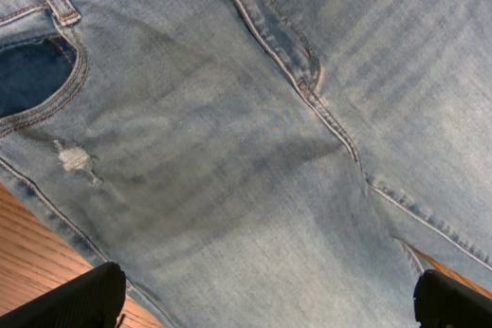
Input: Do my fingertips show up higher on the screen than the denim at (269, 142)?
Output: No.
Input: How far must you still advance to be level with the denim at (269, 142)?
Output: Roughly 16.6 cm.
